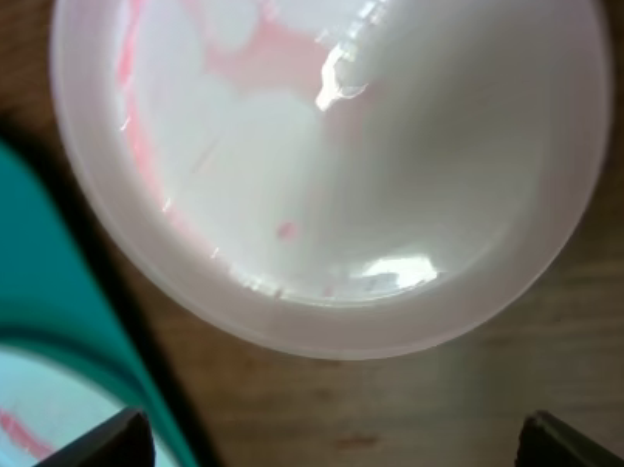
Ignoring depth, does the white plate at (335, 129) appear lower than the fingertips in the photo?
no
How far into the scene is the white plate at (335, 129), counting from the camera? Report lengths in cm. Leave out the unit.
18.5
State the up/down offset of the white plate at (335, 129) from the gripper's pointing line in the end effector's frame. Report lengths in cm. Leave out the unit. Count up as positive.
3.5
